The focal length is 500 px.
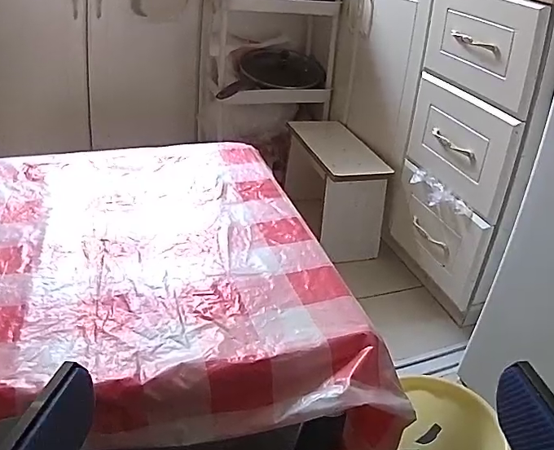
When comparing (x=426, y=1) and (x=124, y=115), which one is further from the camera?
(x=124, y=115)

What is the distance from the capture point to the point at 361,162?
4.219 feet

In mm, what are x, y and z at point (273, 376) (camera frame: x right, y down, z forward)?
(-4, 131, 420)

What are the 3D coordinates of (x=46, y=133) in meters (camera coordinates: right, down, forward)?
(-0.779, -0.307, 1.539)

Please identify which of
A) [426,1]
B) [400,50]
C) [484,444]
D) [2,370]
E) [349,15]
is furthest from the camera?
[349,15]

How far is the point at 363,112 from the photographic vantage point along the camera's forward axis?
1384 millimetres

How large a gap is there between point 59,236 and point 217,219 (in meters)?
0.201

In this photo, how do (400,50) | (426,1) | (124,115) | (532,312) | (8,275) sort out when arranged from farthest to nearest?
(124,115), (400,50), (426,1), (532,312), (8,275)

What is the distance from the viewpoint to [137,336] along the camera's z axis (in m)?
0.438

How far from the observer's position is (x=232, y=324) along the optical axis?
464 mm

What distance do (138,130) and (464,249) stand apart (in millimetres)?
1138

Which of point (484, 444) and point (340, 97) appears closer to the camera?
point (484, 444)

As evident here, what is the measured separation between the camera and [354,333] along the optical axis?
0.457 m

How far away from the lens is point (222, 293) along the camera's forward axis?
50.6cm

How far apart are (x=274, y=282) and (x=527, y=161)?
626 mm

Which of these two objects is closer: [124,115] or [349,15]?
[349,15]

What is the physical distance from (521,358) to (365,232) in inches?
26.08

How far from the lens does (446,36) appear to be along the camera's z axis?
0.996 m

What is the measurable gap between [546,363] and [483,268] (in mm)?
374

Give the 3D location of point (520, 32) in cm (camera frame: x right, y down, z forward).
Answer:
(44.1, -35.2, 78.6)

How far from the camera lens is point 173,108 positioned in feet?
5.372

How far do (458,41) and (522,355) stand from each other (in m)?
0.651

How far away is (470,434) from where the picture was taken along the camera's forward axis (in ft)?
2.054
